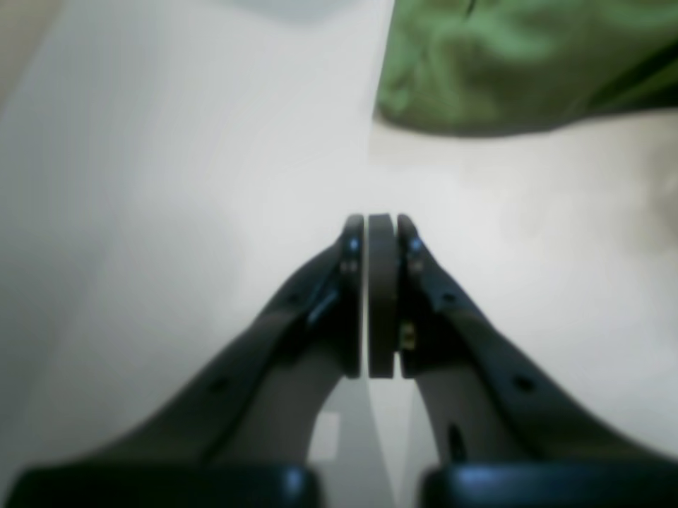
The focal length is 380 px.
Could you estimate how far the spot at pixel 227,206 is from the camera?
[a] 20.3 centimeters
[b] 10.2 centimeters
[c] 40.3 centimeters
Answer:
a
Check which of the spot at pixel 480,271 and the spot at pixel 47,184 is farther from the camera.
[a] the spot at pixel 480,271
[b] the spot at pixel 47,184
Answer:
b
At what distance from the camera does the spot at pixel 664,89 appear?
[a] 11.4 centimeters
[b] 8.0 centimeters
[c] 23.4 centimeters
[d] 16.3 centimeters
Answer:
d
